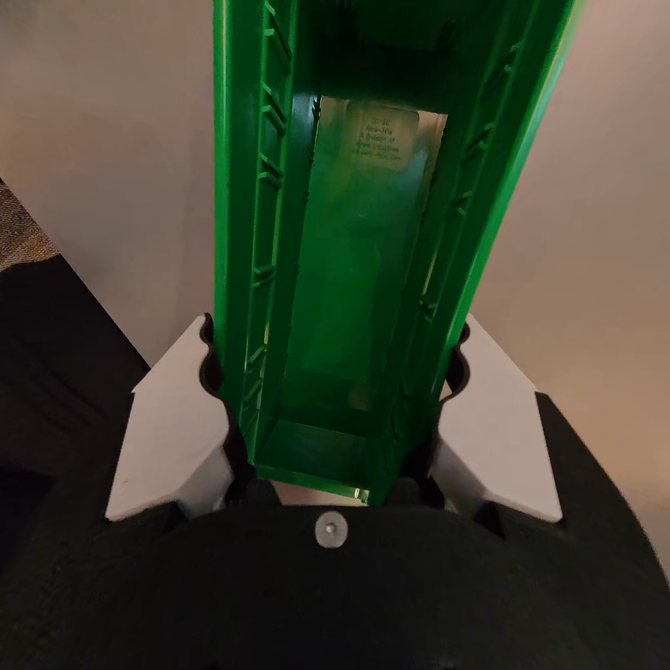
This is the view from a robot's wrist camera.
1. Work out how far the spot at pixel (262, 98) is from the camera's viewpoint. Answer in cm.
~10.8 centimetres
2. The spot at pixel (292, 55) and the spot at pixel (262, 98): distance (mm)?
~34 millimetres
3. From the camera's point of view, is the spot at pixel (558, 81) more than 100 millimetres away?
yes
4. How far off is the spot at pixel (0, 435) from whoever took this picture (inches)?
~10.8 inches
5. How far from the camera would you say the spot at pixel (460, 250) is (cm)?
~10.9 centimetres
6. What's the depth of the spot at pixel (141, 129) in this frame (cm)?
~18.7 centimetres
